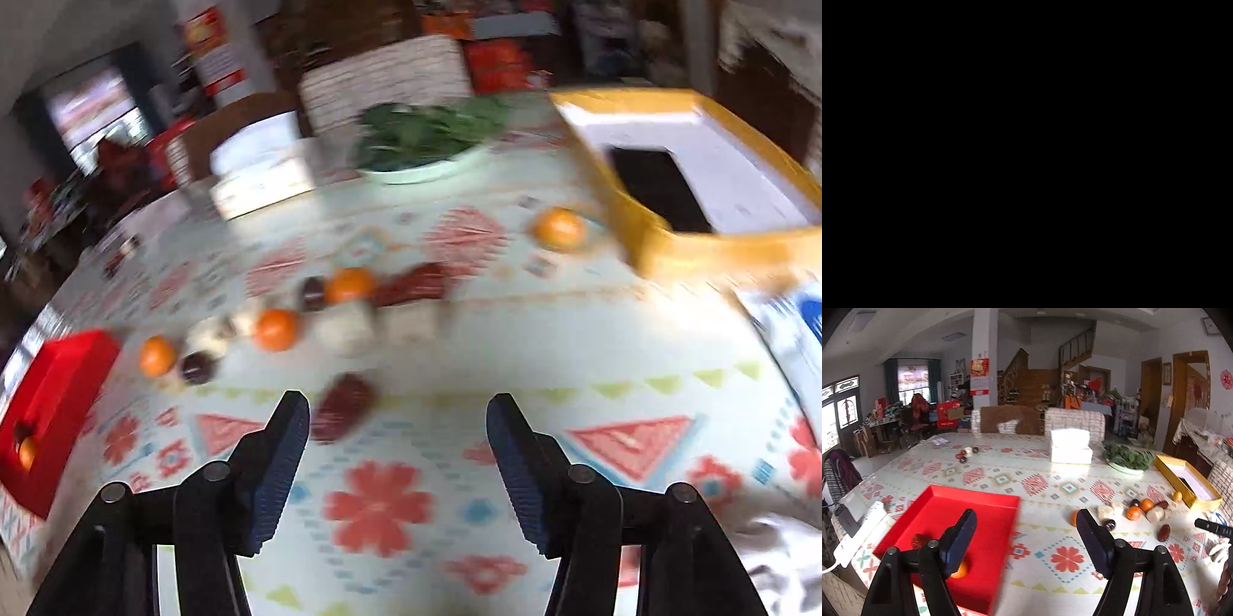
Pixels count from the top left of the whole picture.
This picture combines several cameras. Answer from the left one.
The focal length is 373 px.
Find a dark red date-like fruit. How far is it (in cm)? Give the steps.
Position in the image: (344, 404)
Edge pixels: (323, 395), (358, 424)
Apparent size = √((358 - 323)² + (424 - 395)²) = 45 px
True size ≈ 2.4 cm
Depth = focal length · true size / apparent size = 373 · 2.4 / 45 = 19.9 cm
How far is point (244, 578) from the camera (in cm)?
14.6
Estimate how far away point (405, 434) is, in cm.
18.9
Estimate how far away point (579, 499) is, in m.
0.062
